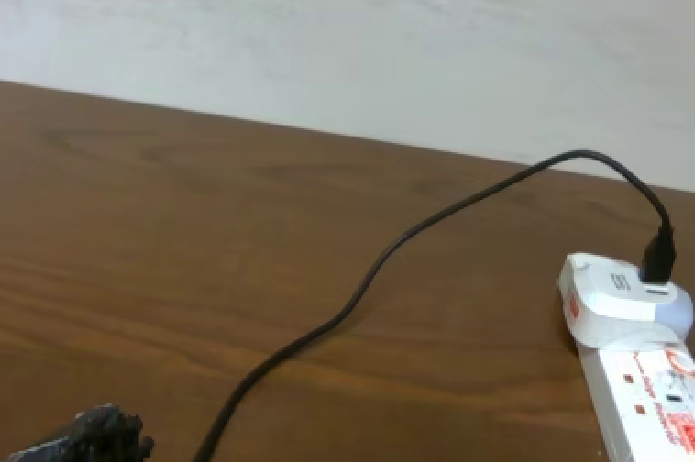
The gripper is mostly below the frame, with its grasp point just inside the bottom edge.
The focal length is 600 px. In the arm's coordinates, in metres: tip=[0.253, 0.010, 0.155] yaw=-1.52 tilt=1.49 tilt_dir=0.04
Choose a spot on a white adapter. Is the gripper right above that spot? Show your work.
White adapter: at (631, 318)
Spot straight below the gripper: below the image
Gap right in the image ≈ 0.139 m
Gap up in the image ≈ 0.206 m
Image right, in the arm's axes = (cos(yaw), sin(yaw)) = (cos(-1.52), sin(-1.52)) = (0.051, -0.999)
Image up, in the arm's axes = (-sin(yaw), cos(yaw)) = (0.999, 0.051)
Move = gap right · image right + gap up · image up = 0.139 · (0.051, -0.999) + 0.206 · (0.999, 0.051) = (0.213, -0.128) m
Goal = tip + move = (0.253, 0.010) + (0.213, -0.128) = (0.466, -0.118) m
Distance to move = √(0.213² + (-0.128)²) = 0.249 m
Lined up (within 0.02 m)? 0.249 ≥ 0.02, so no
